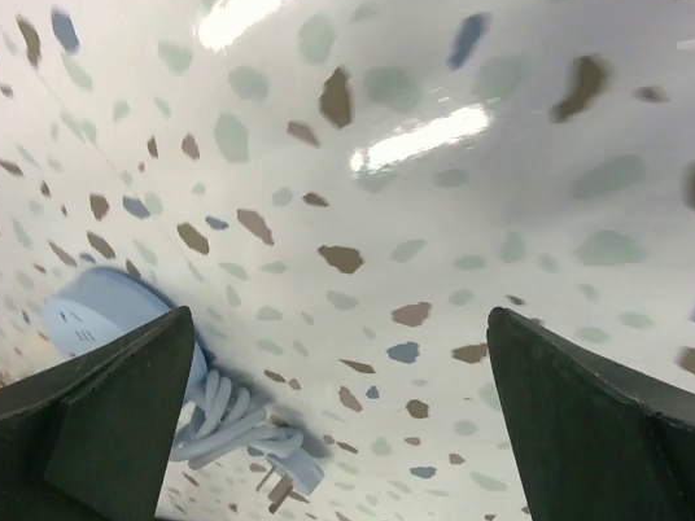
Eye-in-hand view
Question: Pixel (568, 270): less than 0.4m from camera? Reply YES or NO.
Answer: YES

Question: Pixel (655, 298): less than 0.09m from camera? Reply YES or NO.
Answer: NO

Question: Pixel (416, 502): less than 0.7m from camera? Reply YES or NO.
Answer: YES

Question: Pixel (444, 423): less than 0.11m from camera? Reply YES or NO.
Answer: NO

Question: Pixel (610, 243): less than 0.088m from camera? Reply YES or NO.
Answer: NO

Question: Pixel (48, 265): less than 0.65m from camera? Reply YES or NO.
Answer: YES

